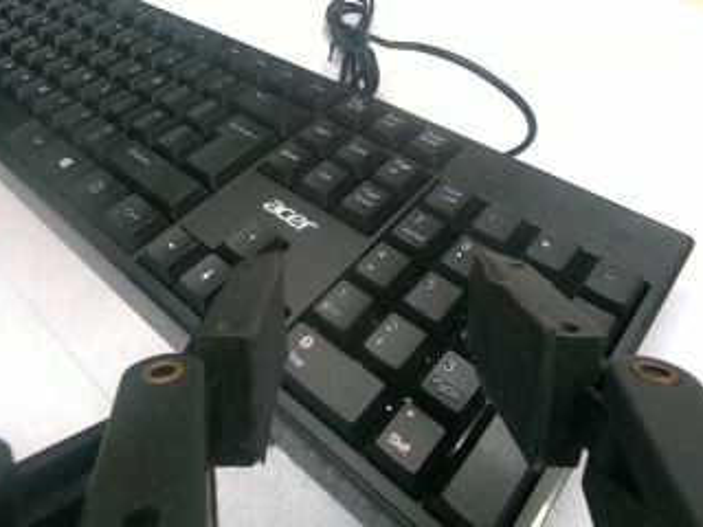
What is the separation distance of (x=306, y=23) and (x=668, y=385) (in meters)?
0.301

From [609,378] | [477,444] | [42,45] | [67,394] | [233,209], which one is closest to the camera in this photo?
[609,378]

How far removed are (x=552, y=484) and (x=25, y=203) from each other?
22.3cm

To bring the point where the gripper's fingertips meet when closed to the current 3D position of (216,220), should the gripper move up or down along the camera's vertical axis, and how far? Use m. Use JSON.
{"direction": "up", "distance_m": 0.022}

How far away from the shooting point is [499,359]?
0.087 m

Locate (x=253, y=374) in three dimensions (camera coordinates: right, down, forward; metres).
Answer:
(-0.014, 0.016, 0.070)

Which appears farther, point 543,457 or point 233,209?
point 233,209

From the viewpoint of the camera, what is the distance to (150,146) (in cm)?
19.7

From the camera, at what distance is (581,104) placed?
9.43 inches

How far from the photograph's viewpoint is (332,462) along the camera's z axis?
0.394ft

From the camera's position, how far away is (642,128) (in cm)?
22.6

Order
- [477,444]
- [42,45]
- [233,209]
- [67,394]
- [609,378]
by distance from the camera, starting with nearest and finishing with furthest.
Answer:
1. [609,378]
2. [477,444]
3. [67,394]
4. [233,209]
5. [42,45]

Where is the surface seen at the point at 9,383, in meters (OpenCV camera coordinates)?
(-0.110, 0.038, 0.149)

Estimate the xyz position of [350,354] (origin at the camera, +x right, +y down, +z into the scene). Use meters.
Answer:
(0.000, 0.026, 0.137)

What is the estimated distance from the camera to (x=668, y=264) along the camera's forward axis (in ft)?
0.494

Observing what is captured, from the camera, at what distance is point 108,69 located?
0.232m

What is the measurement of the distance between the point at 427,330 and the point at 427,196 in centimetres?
5.2

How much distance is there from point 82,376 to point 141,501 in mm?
125

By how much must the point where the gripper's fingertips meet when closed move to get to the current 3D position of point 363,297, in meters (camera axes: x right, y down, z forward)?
(-0.001, 0.004, 0.031)

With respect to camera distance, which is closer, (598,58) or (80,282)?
(80,282)

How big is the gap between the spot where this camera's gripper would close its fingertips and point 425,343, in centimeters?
3.1

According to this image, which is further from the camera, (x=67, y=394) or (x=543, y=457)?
(x=67, y=394)

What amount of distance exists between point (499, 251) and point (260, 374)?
4.11 inches

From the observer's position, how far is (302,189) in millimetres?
176

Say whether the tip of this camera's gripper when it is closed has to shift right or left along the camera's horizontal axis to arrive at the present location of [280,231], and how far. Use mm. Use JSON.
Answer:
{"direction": "left", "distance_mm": 30}

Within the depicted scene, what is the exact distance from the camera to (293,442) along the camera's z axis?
0.434 feet

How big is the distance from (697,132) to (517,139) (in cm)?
8.3
